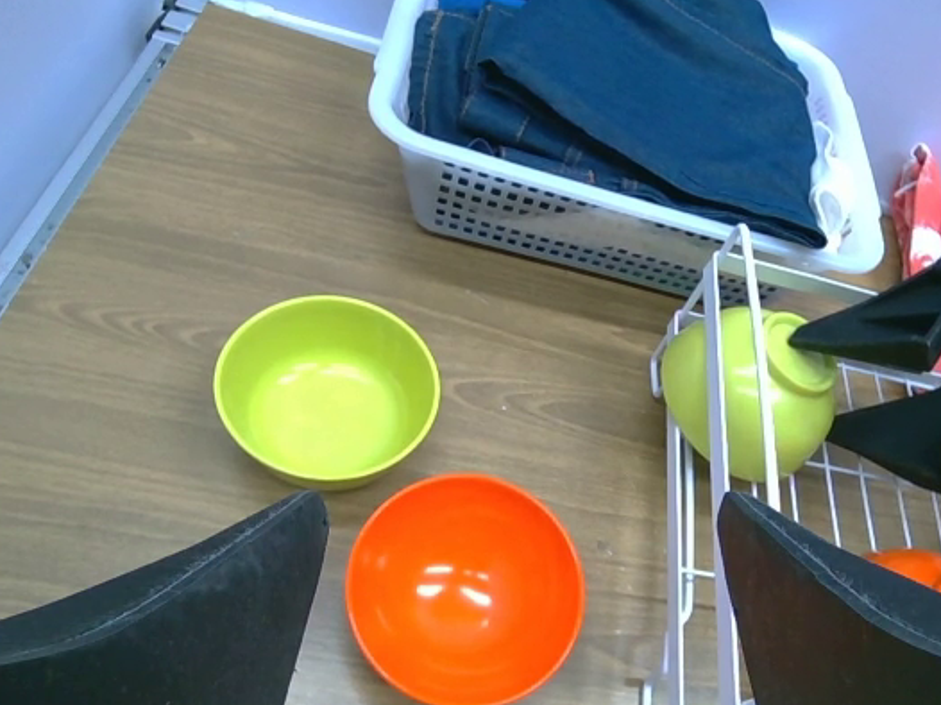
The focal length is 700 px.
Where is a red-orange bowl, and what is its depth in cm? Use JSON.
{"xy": [464, 569], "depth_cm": 36.1}
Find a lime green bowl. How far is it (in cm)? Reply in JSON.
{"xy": [328, 387], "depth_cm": 40.4}
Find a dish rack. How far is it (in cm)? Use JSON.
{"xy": [850, 501], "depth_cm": 48.9}
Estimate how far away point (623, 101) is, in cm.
46.0
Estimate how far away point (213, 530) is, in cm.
36.2
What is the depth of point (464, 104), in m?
0.44
